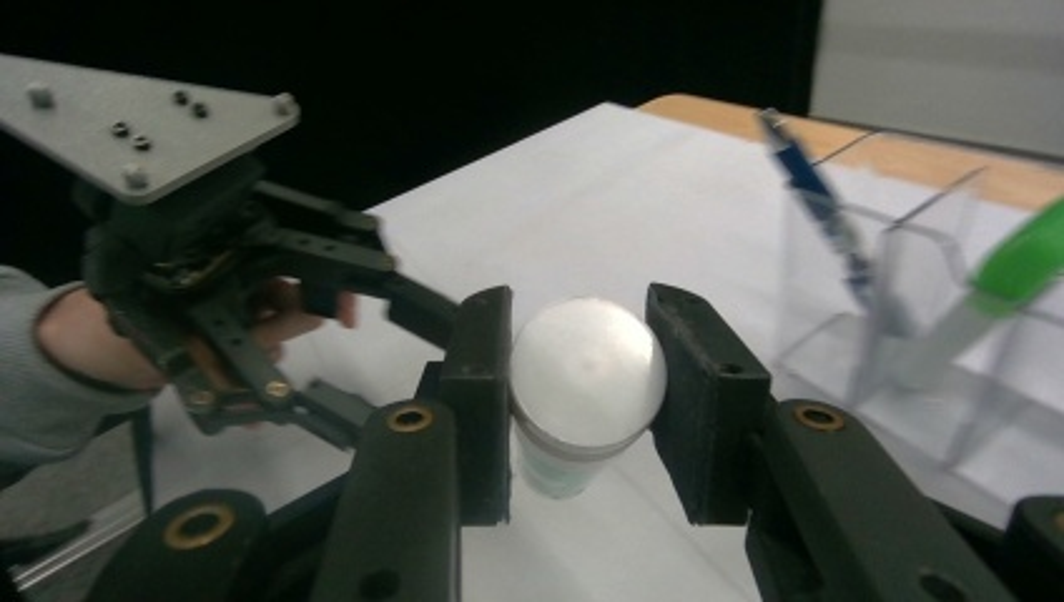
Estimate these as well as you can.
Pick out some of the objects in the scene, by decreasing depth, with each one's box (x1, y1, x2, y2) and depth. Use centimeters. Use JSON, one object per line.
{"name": "blue pen", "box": [758, 108, 873, 311], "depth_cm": 21.0}
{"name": "clear acrylic holder", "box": [775, 133, 1064, 502], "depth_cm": 18.6}
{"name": "green marker", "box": [893, 196, 1064, 389], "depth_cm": 15.8}

